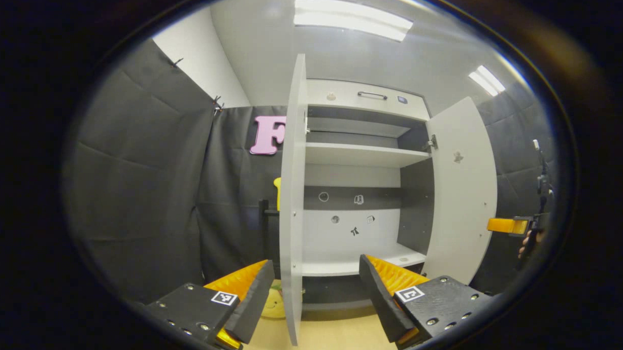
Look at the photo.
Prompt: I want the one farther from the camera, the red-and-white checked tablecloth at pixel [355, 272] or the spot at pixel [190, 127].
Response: not in frame

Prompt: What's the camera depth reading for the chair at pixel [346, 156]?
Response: chair not found

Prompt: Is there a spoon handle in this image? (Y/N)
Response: N

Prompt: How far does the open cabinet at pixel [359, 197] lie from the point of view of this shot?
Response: about 57.2 cm

